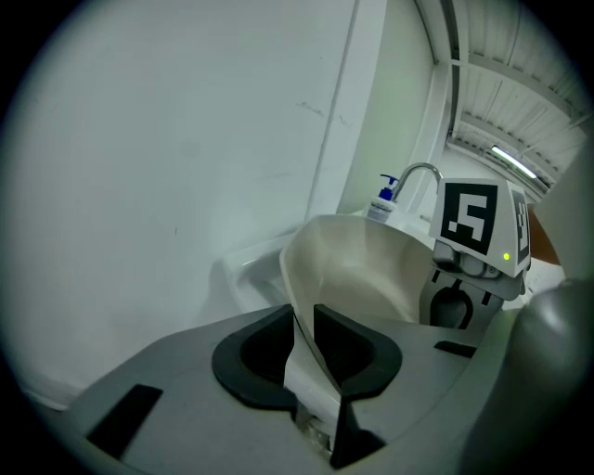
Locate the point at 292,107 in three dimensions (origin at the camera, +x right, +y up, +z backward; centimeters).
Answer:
(-0.7, 15.7, -13.3)

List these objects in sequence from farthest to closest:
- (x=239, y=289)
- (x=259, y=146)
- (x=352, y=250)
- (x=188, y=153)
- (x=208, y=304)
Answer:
(x=352, y=250) → (x=208, y=304) → (x=239, y=289) → (x=259, y=146) → (x=188, y=153)

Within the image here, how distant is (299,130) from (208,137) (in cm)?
11.1

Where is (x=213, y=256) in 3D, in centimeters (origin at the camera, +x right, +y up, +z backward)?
(-11.3, -2.6, -16.9)

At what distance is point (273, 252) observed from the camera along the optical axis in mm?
198

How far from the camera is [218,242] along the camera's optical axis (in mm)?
165

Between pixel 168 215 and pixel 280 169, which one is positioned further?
pixel 280 169

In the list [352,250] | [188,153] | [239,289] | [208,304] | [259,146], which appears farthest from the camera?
[352,250]

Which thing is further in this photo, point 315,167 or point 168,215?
point 315,167

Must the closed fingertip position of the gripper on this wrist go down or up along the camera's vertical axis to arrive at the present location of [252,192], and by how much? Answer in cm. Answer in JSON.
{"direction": "up", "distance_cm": 10.9}

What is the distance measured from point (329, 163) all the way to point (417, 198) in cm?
206.8

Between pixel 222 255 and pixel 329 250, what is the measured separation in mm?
169

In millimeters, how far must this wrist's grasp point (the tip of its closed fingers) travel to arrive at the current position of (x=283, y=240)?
126

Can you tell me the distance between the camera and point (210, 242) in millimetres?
158

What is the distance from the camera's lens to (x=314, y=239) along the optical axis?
0.21 meters

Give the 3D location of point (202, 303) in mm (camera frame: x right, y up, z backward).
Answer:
(-154, -108, -187)

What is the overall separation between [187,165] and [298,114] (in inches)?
5.57

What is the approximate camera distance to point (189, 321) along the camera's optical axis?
0.18m

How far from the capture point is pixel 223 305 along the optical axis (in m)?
0.22

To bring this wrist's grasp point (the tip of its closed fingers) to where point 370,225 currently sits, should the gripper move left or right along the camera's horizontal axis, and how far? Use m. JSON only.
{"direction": "right", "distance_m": 0.135}

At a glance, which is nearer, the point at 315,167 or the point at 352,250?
the point at 315,167

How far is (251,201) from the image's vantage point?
0.17 meters

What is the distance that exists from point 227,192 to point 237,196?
12 millimetres

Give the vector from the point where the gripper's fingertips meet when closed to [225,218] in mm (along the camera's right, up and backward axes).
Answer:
(-97, 76, -47)

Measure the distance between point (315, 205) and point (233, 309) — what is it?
251 mm

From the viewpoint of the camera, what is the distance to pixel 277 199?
0.19 metres

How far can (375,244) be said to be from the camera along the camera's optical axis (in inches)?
10.01
